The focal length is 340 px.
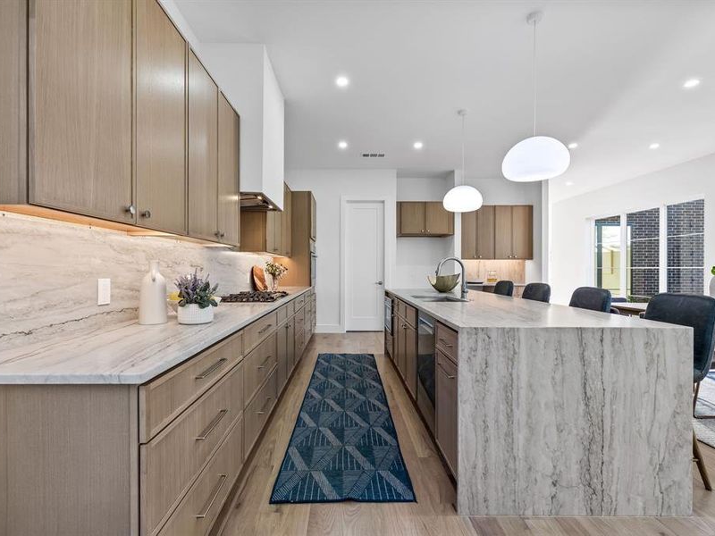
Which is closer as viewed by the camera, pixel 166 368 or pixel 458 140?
pixel 166 368

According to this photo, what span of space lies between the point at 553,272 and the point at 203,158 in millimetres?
9340

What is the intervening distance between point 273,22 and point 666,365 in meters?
3.13

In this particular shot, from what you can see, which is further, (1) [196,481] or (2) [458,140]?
(2) [458,140]

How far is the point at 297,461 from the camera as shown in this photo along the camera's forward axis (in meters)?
1.97

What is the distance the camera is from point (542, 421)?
5.11ft

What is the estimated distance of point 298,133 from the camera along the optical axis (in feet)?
14.7

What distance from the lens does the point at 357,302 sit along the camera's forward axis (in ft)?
20.1

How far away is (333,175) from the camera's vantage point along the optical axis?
608 cm

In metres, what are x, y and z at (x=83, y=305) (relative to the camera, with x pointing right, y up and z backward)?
(-1.15, -0.16, -1.40)

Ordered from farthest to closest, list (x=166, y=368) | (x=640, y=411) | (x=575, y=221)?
(x=575, y=221) → (x=640, y=411) → (x=166, y=368)

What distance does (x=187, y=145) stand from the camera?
5.94 feet

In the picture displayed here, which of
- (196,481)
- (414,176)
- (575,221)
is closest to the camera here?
(196,481)

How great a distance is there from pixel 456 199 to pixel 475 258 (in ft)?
9.30

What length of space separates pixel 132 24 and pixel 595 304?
3.06 m

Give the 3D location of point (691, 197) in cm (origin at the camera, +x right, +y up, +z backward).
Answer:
(549, 116, -579)

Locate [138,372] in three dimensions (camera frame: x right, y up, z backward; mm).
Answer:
(-576, -274, -882)

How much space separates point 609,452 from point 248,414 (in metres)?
1.73

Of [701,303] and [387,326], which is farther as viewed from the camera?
[387,326]

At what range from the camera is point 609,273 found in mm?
7619

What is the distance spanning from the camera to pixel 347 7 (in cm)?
233

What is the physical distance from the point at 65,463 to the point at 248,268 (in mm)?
2953

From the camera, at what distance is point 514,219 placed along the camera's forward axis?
6.58 meters
